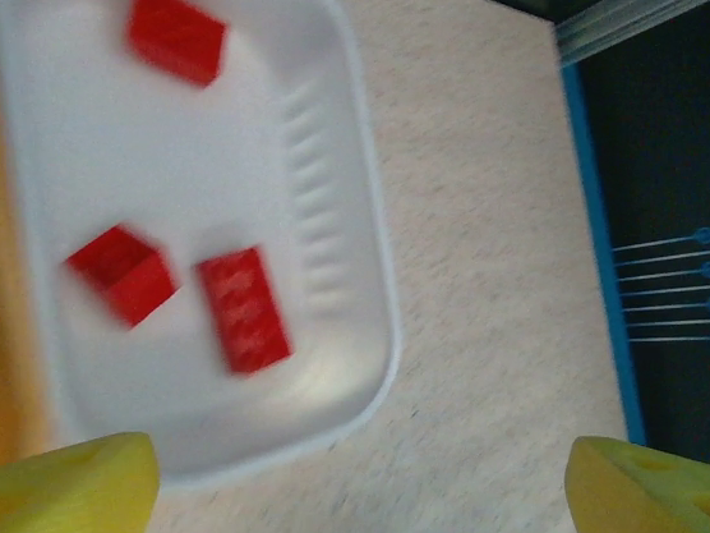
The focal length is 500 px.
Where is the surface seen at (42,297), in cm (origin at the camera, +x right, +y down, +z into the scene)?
(-10.5, 1.0, 16.5)

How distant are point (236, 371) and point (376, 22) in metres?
0.281

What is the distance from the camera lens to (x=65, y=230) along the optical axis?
0.227m

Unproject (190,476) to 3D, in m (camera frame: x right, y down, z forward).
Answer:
(-0.063, 0.081, 0.189)

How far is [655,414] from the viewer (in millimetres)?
584

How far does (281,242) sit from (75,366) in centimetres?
12.7

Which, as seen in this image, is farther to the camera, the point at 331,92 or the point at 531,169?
the point at 531,169

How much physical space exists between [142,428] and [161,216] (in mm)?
106

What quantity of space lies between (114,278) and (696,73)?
584 millimetres

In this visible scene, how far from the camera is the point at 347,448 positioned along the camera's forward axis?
313 millimetres

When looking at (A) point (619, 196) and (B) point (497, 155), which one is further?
(A) point (619, 196)

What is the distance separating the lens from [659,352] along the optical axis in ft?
1.879

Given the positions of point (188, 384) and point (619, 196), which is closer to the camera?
point (188, 384)

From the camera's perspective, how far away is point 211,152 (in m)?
0.278

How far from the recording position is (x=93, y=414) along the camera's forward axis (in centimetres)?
22.6

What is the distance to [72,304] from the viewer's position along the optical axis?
0.225 metres

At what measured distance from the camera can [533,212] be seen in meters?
0.487
